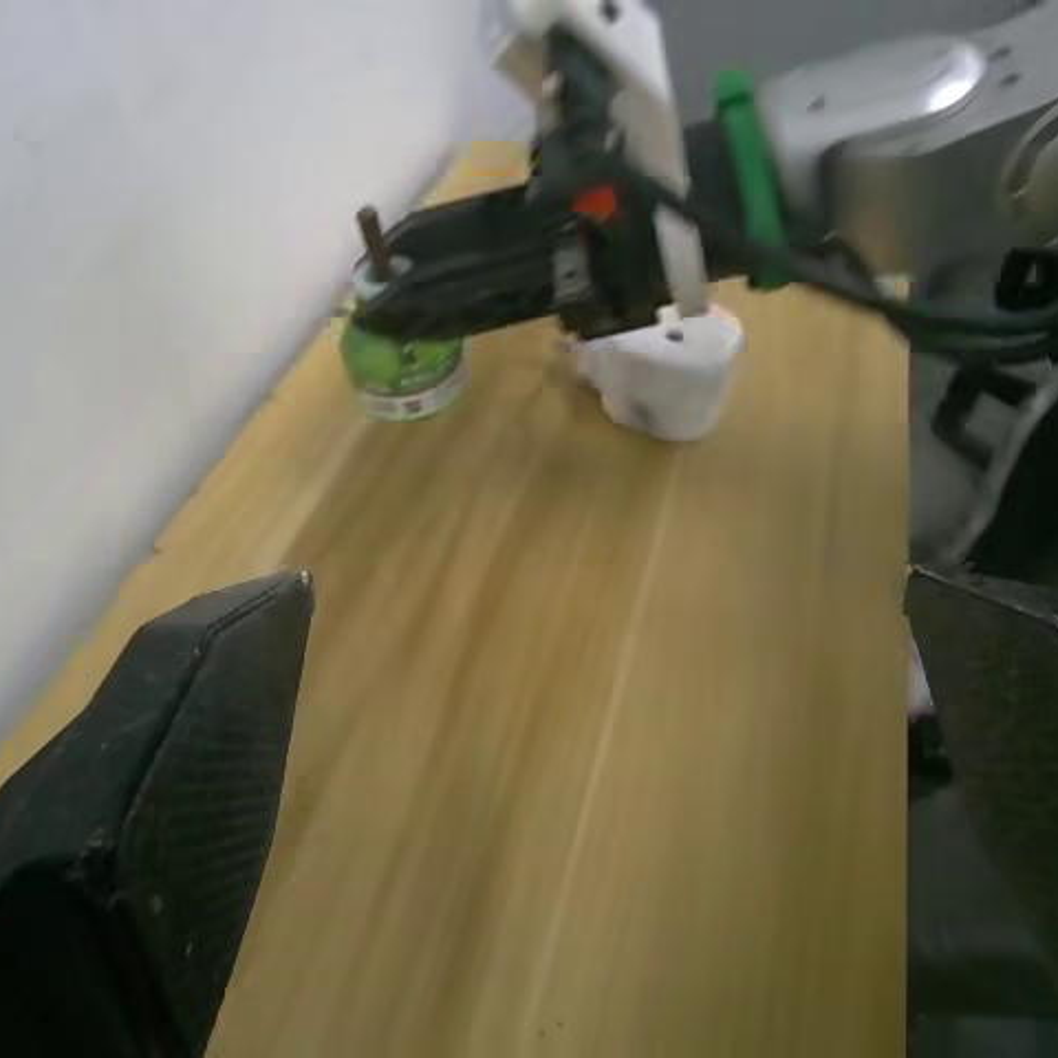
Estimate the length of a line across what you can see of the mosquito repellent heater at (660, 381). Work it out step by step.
True size ≈ 6.6 cm
Opposite edges: (601, 404), (743, 349)
Size in the image = √((743 − 601)² + (404 − 349)²) = 152 px
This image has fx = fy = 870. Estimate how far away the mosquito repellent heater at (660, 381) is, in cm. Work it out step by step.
Depth = focal length × true size / size in the image = 870 × 6.6 / 152 = 37.8 cm
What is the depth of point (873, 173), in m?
0.225
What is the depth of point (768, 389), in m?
0.405
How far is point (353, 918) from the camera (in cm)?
24.6
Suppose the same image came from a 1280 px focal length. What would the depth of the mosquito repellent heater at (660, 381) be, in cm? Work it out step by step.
Depth = focal length × true size / size in the image = 1280 × 6.6 / 152 = 55.6 cm
